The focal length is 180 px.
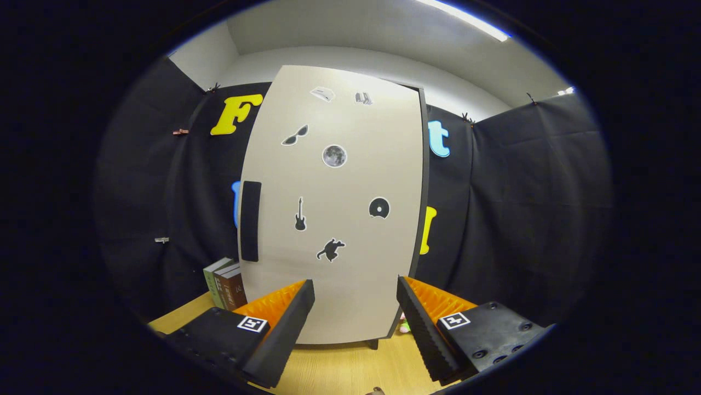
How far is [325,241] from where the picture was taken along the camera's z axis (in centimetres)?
29.9

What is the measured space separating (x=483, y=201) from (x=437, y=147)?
17.74 inches

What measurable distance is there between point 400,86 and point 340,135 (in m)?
0.24

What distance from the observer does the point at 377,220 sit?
32.7 centimetres

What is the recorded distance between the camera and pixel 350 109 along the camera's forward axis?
0.31 m

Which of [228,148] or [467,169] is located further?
[467,169]

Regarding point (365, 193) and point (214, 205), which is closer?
point (365, 193)

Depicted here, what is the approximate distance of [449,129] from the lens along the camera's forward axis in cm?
91.0

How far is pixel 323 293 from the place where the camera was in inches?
11.72

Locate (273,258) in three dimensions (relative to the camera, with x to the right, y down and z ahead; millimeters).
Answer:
(-139, 105, 271)

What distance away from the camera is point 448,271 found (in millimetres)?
926

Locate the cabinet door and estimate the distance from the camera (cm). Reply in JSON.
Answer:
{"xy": [350, 274], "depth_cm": 31.3}

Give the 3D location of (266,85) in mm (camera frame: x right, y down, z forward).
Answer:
(-512, -797, 724)

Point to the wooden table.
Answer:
(339, 367)

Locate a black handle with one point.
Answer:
(251, 220)

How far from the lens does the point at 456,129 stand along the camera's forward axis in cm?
91.9

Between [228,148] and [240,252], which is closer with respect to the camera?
[240,252]

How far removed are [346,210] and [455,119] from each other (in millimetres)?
1119

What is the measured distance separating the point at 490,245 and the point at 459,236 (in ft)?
0.71

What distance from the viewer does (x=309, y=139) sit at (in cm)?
28.7
